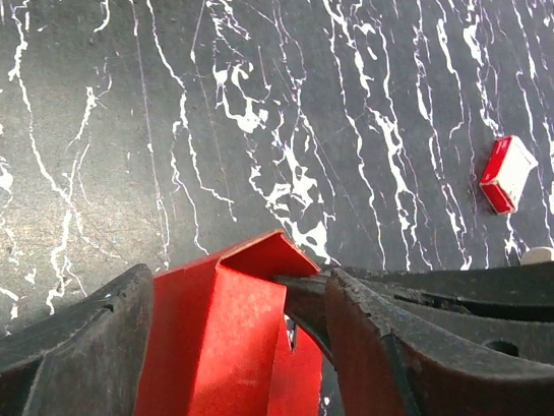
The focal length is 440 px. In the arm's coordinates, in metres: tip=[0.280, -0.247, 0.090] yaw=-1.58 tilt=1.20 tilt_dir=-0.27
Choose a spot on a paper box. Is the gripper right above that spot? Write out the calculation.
Paper box: at (510, 165)
Spot straight below the gripper: (151, 294)
Error right in the image ≈ 0.331 m
Error up in the image ≈ 0.131 m
Image right, in the arm's axes = (cos(yaw), sin(yaw)) = (cos(-1.58), sin(-1.58)) = (-0.009, -1.000)
Image up, in the arm's axes = (-sin(yaw), cos(yaw)) = (1.000, -0.009)
Move = error right × image right + error up × image up = 0.331 × (-0.009, -1.000) + 0.131 × (1.000, -0.009) = (0.128, -0.332) m
Goal = tip + move = (0.280, -0.247) + (0.128, -0.332) = (0.408, -0.579) m
Length of the move = √(0.128² + (-0.332)²) = 0.356 m
Lined up (within 0.02 m)? 0.356 ≥ 0.02, so no
